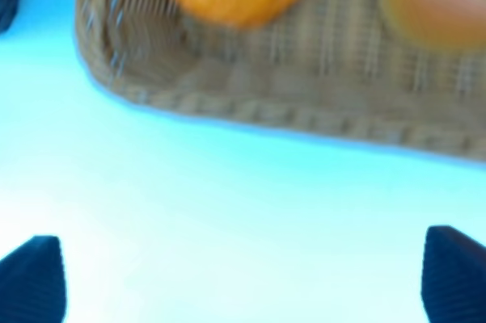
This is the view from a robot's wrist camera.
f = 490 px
Operator: In the wrist image, what vertical offset does the tan basket at pixel (325,72) have from the end effector's pointing axis? (Unit: millimeters) A rough figure will do. Format: JSON Count down as positive.
Robot: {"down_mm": -5}
Operator: In this picture, how far from the camera is the tan basket at pixel (325,72)? (Unit: millimeters) A rough figure will do. Format: JSON
Robot: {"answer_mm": 260}
Operator: Left or right of the gripper: the tan basket at pixel (325,72)? Format: JSON
Robot: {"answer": "right"}
